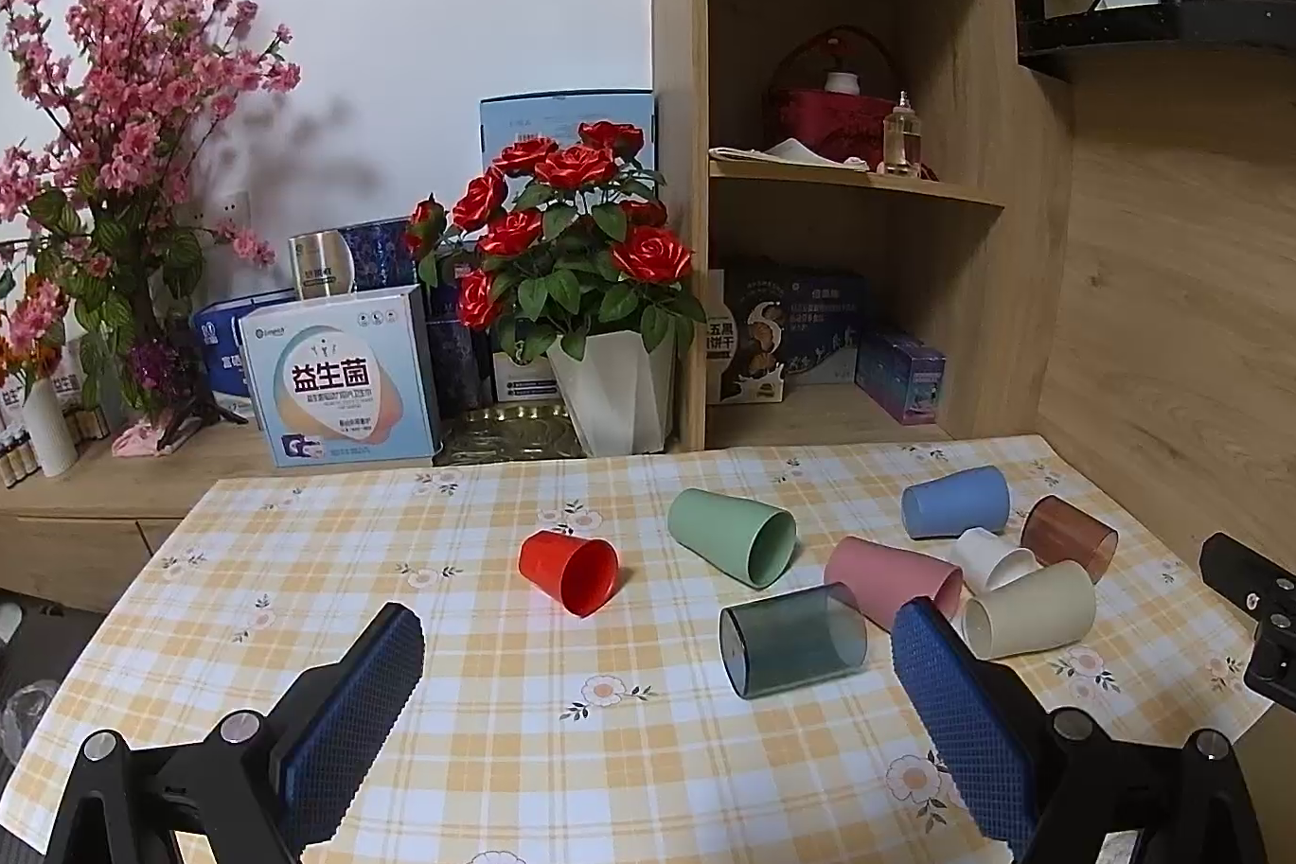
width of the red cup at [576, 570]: 85mm
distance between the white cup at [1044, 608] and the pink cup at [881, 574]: 143mm
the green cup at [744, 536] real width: 63mm
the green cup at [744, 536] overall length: 121mm
